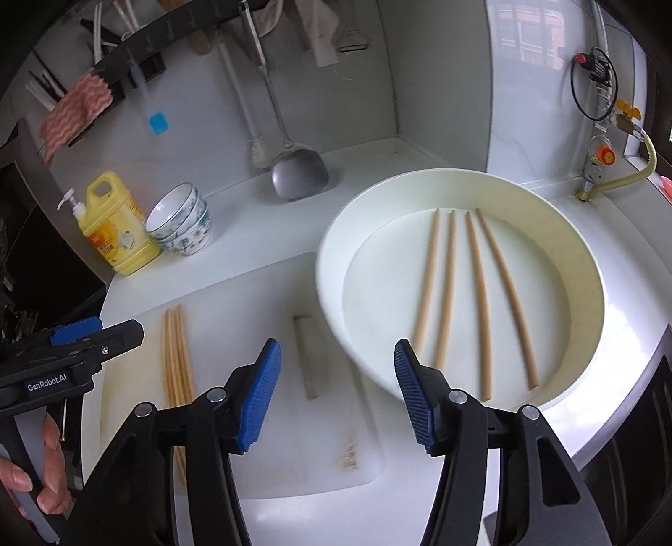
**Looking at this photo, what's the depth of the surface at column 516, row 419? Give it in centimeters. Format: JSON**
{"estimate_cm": 6.1}

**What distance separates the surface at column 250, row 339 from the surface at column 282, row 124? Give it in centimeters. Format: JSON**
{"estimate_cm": 33.2}

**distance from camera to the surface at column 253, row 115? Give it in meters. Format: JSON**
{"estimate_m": 0.369}

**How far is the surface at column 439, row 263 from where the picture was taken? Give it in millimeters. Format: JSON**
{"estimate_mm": 266}

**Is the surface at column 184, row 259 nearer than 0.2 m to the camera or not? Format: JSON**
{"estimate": false}

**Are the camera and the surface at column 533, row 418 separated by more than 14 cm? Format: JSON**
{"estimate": false}

